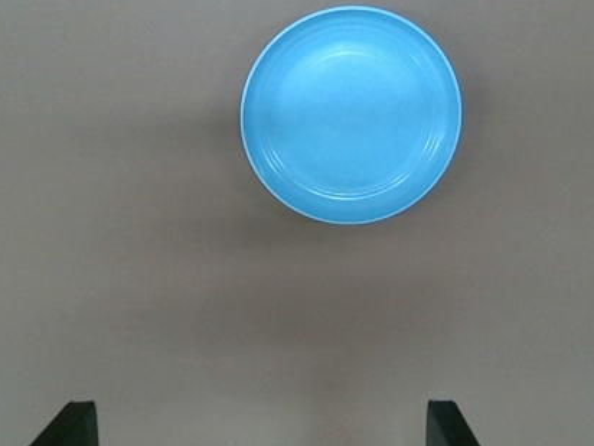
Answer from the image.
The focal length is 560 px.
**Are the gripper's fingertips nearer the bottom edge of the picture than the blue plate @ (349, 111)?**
Yes.

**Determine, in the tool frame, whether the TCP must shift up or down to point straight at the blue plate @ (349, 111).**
Up.

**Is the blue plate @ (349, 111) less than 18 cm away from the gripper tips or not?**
No.

